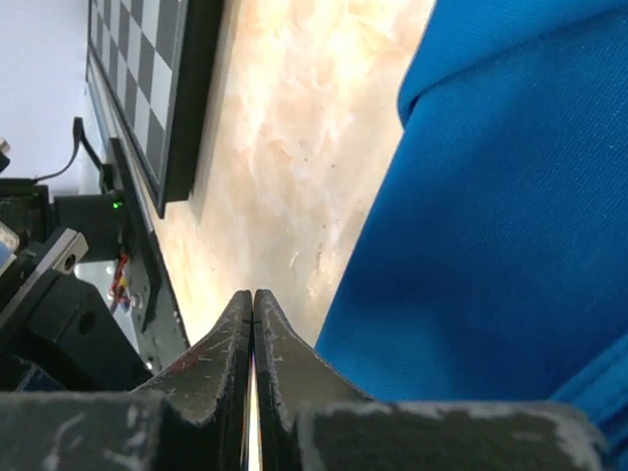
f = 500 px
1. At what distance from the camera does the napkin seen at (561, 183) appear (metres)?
Approximately 0.099 metres.
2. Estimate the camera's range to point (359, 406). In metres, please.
About 0.034 metres.
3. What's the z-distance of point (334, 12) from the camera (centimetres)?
Close to 16.8 centimetres.
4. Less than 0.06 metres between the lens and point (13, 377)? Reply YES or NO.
NO.
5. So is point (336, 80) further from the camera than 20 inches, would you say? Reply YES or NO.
NO.
